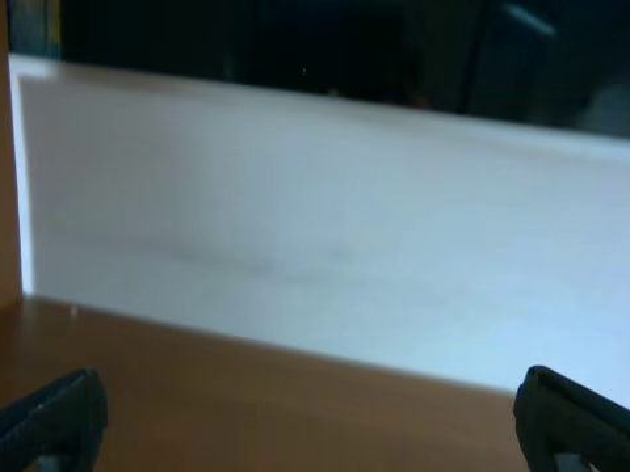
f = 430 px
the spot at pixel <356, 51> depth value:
59.8cm
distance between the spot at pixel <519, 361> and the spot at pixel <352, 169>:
38.2cm
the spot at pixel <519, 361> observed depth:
63.5cm
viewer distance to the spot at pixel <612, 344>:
60.6cm
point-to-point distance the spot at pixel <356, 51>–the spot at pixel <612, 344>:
55.9cm
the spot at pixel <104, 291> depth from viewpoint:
72.1cm
